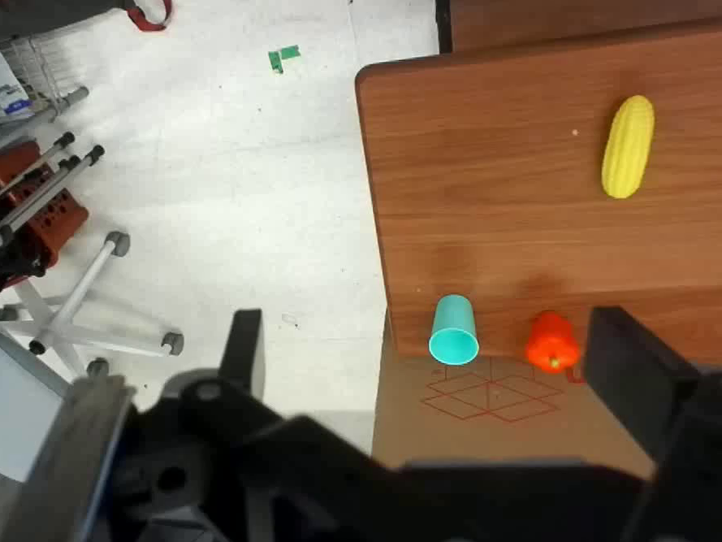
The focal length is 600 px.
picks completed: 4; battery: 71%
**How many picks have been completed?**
4 picks

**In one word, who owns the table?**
Unknown

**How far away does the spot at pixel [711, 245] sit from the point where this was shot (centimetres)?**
61.8 cm

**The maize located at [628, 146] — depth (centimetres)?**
54.6 cm

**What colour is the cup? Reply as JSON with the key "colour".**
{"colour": "turquoise"}

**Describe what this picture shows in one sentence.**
A gripper is seen from above near a wooden table with a toy corn cob, a cup and a toy pepper at its edge, beside a pale floor with some equipment on it.

